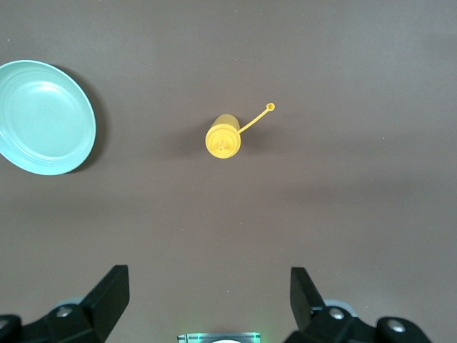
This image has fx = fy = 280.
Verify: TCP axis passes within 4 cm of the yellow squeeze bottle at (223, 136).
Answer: Nope.
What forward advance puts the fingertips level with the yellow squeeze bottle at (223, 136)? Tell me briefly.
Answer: Estimated 20.6 cm.
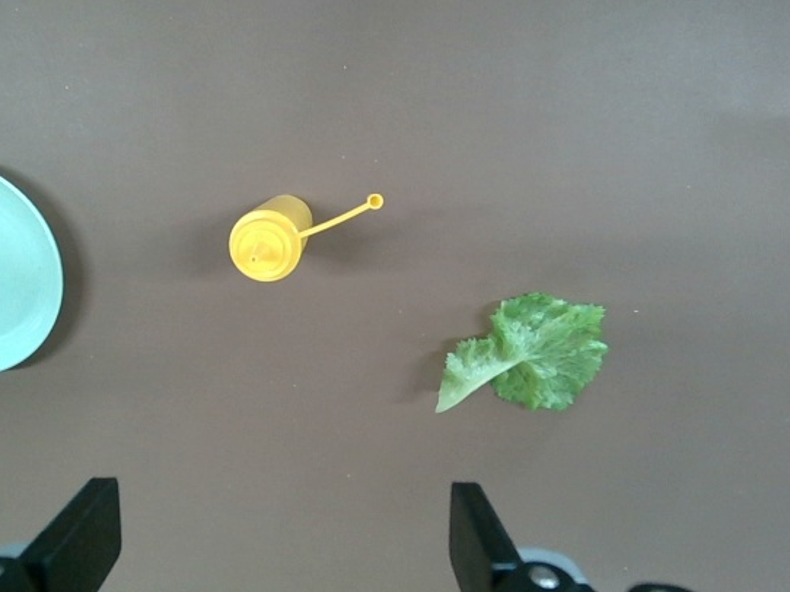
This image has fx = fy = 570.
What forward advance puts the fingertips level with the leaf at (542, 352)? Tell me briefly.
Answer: Estimated 34.1 cm.
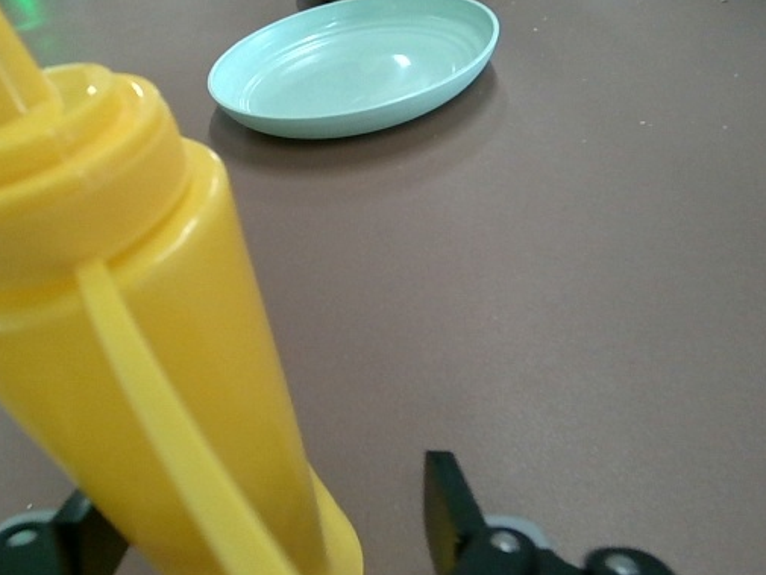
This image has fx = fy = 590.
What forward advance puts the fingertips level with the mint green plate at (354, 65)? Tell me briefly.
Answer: Estimated 27.7 cm.
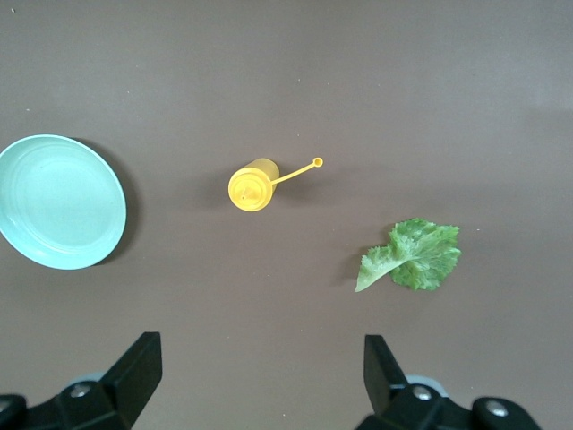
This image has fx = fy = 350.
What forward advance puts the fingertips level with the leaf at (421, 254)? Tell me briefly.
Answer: Estimated 34.1 cm.
